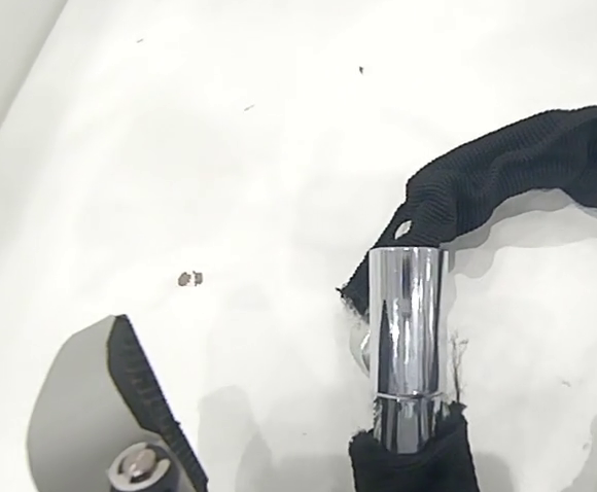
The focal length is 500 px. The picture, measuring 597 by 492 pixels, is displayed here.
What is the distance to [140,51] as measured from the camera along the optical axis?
0.257 m

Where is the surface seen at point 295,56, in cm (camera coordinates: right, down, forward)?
(0.0, -7.8, 22.4)

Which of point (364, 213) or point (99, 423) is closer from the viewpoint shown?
point (99, 423)

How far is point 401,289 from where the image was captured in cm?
11.2

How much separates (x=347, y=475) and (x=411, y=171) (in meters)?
0.104

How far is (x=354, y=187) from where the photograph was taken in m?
0.180

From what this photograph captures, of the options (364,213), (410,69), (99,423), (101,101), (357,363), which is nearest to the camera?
(99,423)

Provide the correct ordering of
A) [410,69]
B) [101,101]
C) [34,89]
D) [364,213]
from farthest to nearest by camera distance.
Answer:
[34,89], [101,101], [410,69], [364,213]

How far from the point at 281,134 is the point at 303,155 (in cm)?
1.5

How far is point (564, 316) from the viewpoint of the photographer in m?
0.133

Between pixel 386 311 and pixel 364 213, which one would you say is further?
pixel 364 213

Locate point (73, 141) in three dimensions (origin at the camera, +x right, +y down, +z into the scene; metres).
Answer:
(-0.094, -0.043, 0.240)

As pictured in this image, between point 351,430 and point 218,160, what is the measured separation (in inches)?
4.67

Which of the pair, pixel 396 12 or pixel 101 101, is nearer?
pixel 396 12

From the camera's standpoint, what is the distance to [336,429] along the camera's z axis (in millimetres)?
139

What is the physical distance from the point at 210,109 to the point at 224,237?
63mm

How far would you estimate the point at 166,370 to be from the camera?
168 mm

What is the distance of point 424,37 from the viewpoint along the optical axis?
207mm

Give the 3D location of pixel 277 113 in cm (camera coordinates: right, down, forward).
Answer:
(-0.7, -5.1, 21.0)

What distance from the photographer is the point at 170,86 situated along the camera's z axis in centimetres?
23.8

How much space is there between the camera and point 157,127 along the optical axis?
227mm

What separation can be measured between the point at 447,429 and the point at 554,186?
8.5 cm

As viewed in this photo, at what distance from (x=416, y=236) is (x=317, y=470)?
0.073 meters
